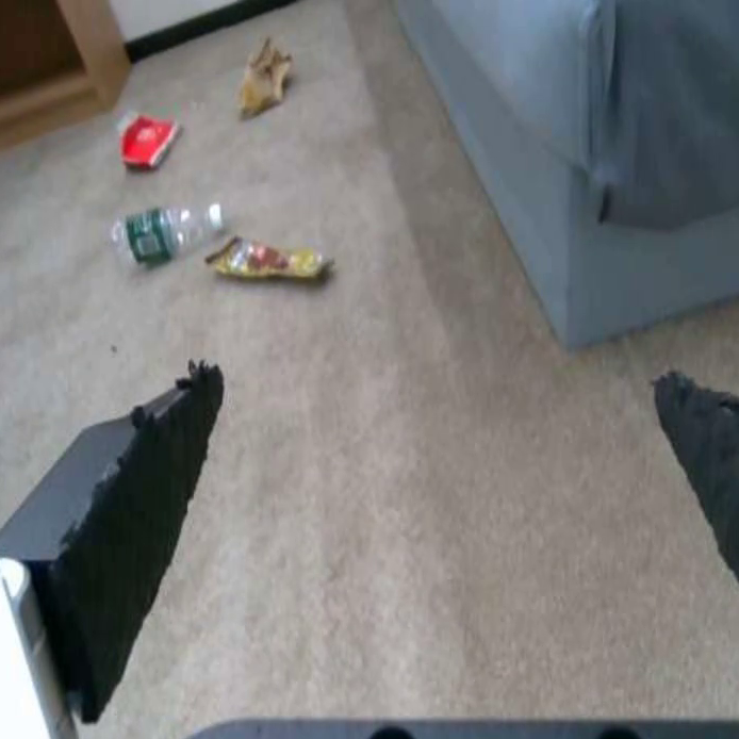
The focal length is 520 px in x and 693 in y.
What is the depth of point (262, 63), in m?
1.168
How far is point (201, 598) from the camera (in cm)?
47.7
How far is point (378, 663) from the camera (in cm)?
40.9
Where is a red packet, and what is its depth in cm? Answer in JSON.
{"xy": [147, 136], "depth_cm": 111.6}
